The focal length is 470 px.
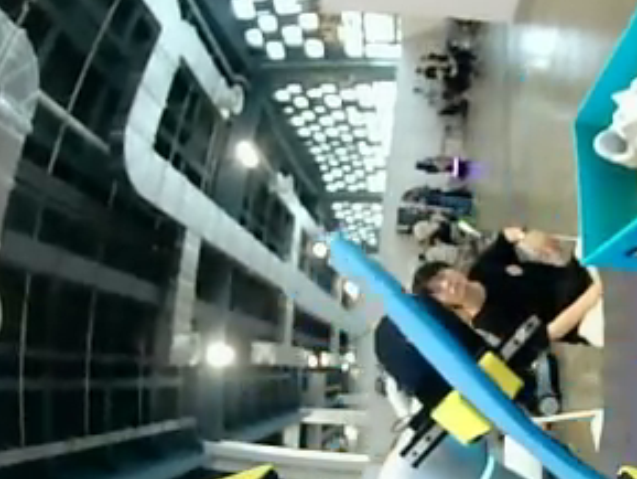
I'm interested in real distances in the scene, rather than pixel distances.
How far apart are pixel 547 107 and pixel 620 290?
3.841 m

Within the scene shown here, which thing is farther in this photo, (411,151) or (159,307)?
(411,151)

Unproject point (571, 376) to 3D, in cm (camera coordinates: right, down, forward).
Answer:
(177.6, 96.0, 283.0)

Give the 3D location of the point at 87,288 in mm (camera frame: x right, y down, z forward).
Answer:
(-2933, 475, 5279)

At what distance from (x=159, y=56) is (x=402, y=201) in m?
4.434

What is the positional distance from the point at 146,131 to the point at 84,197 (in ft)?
4.002

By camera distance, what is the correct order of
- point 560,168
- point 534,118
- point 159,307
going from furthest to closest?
1. point 159,307
2. point 534,118
3. point 560,168

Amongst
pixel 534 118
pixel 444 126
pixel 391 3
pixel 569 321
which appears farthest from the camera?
pixel 444 126

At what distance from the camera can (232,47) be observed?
25.147 feet

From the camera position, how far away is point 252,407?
25.288 ft

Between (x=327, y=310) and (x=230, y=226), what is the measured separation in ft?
7.122

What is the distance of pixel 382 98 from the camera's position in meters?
7.765

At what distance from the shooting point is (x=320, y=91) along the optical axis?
8007 millimetres

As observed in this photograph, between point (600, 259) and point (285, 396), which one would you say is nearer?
point (600, 259)

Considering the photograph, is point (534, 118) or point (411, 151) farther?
point (411, 151)

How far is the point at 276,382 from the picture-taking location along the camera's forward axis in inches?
305.59

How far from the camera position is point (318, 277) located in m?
8.132

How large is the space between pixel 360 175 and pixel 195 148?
2.917 metres

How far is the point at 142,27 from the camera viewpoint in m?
5.692

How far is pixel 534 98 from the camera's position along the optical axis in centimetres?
448.7

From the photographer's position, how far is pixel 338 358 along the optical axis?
774.0 centimetres

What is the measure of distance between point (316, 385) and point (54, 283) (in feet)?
15.388

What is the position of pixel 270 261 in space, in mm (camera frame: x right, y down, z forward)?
(-835, 358, 7944)
